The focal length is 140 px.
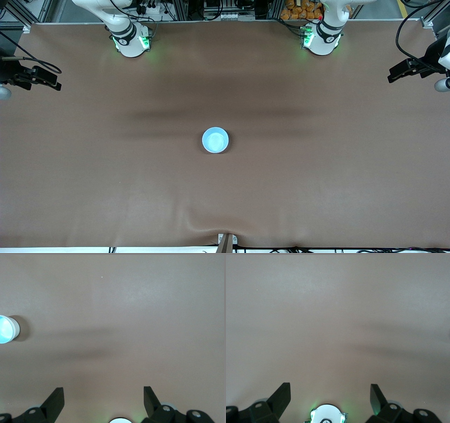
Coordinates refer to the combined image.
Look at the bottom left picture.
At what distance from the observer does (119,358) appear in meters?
0.626

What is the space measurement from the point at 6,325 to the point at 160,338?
687 mm

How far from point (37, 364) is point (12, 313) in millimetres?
254

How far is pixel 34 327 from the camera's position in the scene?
2.012 feet

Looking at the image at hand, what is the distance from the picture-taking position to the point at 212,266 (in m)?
0.529

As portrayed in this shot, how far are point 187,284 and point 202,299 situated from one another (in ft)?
0.295

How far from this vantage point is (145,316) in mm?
582

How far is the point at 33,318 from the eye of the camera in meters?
0.605

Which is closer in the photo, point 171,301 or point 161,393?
point 171,301

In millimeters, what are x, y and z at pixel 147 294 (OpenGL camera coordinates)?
(144, 186, -563)

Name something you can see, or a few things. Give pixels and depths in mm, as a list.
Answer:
- blue bowl (5, 329): 601 mm

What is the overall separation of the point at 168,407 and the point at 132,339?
0.508m

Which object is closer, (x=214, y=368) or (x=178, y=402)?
(x=214, y=368)

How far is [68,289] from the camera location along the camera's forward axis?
573 mm

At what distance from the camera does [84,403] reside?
684 millimetres

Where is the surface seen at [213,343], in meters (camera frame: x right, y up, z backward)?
(0.447, -0.015, -0.592)

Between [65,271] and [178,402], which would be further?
[178,402]

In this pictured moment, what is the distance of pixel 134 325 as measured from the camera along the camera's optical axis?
23.32 inches
